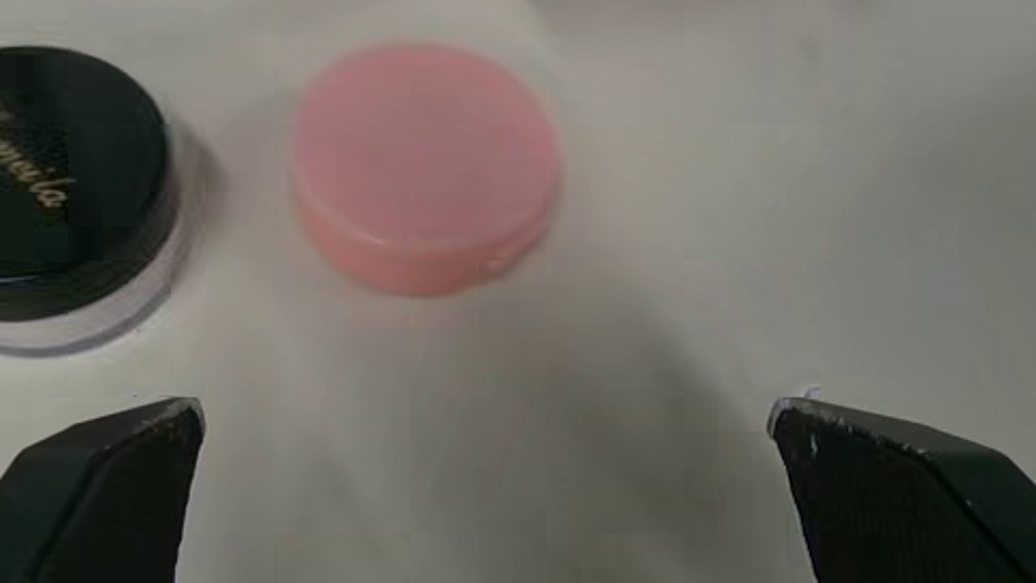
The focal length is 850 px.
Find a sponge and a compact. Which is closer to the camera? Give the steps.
Sponge: at (424, 165), depth ≈ 17.2 cm
Compact: at (16, 165), depth ≈ 14.7 cm
Comparison: 14.7 < 17.2
Closer to the camera: compact
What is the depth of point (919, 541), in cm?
7.4
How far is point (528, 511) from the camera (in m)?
0.150
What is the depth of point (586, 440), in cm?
15.7
